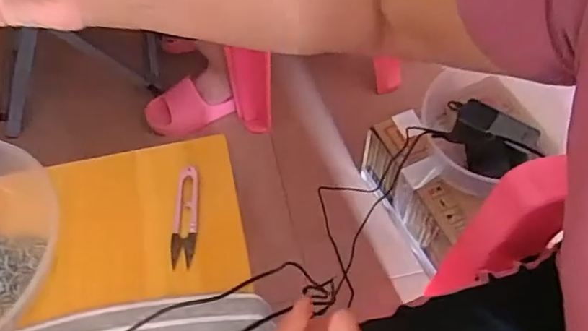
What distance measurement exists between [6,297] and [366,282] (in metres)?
0.671

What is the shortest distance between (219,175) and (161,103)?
0.643 metres

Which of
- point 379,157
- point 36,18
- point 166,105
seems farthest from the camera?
point 166,105

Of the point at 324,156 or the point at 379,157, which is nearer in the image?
the point at 379,157

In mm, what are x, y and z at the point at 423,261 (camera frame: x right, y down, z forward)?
(246, 183, 994)

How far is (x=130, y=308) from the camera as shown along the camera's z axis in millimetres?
455

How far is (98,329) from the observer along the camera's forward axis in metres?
0.444

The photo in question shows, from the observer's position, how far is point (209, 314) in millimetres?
452

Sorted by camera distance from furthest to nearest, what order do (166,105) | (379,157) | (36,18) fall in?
(166,105) → (379,157) → (36,18)

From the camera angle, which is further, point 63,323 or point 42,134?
point 42,134

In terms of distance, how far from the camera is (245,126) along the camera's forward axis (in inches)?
47.32

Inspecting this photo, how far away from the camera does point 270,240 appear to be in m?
1.179

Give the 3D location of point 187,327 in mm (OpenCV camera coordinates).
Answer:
(-92, 138, 447)

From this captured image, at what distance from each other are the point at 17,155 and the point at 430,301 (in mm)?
433

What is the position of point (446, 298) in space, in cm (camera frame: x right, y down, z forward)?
(14.5, 12.6, 49.7)

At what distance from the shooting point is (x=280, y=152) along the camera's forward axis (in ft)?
3.943

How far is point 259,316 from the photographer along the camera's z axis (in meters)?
0.451

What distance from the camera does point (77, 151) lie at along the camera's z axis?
50.09 inches

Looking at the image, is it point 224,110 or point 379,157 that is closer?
point 379,157

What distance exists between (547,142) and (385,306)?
40.0 cm

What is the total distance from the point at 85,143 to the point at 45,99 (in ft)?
0.498

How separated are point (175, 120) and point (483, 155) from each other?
67.3 cm

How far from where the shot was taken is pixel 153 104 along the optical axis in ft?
3.819
